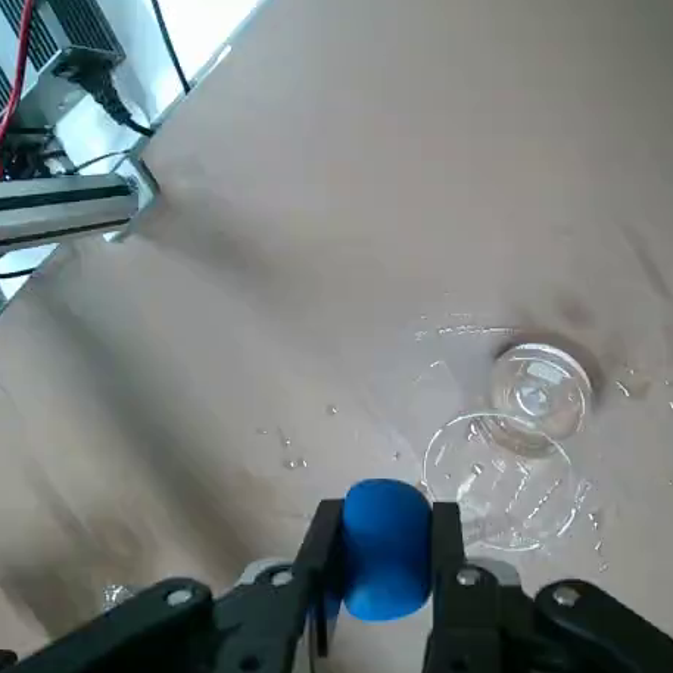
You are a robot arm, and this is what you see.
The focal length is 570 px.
The depth of the blue-bulbed pipette is 13.0 centimeters.
